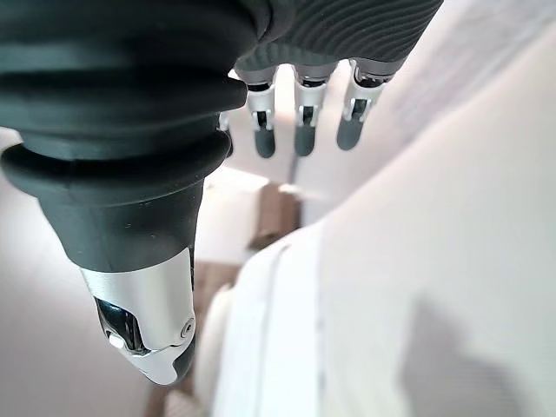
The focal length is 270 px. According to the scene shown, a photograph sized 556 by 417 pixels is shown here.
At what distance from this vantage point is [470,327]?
272mm

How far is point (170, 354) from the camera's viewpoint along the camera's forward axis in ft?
0.273

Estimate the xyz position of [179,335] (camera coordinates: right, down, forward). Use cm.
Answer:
(-2.6, 3.4, 8.4)

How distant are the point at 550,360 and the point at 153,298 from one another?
302 millimetres

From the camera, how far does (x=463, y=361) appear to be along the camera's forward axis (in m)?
0.268

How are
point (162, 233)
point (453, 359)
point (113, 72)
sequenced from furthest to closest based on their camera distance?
point (453, 359), point (162, 233), point (113, 72)

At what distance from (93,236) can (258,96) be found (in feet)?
0.451

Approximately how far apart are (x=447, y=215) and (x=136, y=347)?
361 millimetres

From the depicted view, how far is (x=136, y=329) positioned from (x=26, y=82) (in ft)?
0.198

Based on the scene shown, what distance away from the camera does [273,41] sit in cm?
7.9

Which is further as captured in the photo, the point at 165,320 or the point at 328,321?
the point at 328,321

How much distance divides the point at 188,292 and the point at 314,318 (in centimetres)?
48.3

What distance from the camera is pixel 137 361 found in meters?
0.082

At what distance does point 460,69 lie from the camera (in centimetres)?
91.6

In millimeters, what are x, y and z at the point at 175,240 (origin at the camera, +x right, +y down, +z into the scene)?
(-23, 5, 72)

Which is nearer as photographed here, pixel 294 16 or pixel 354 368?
pixel 294 16

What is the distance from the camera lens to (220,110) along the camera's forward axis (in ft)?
0.209

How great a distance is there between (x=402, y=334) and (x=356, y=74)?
0.316m

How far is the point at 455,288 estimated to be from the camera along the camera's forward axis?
0.296 meters

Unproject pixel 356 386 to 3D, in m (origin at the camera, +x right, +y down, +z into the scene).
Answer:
(0.125, 0.225, 0.379)

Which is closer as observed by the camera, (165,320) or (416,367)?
(165,320)

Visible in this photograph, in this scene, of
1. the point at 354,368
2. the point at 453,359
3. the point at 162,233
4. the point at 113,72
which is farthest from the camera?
the point at 354,368

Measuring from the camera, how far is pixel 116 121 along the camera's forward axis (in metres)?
0.051
